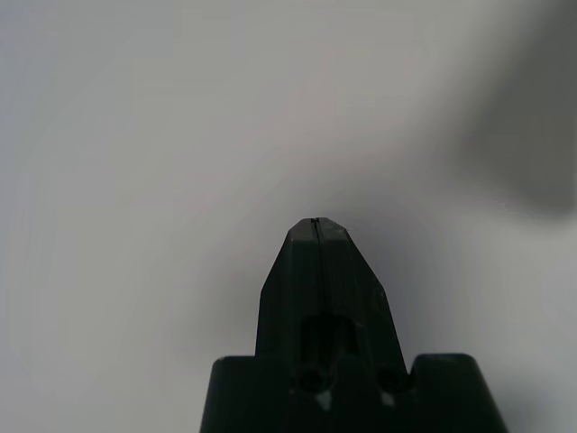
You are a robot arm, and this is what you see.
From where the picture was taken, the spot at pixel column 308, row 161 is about 147 millimetres away.
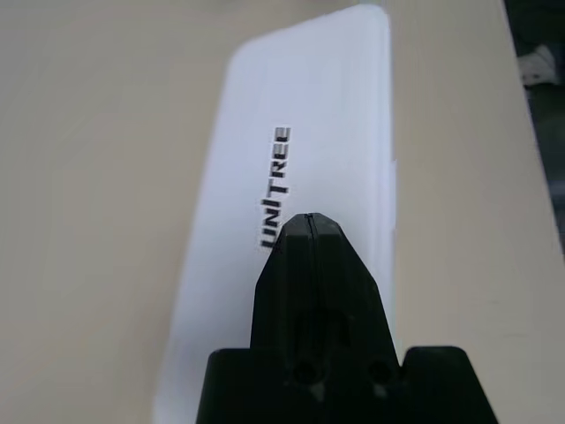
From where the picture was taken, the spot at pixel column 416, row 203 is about 169 millimetres away.
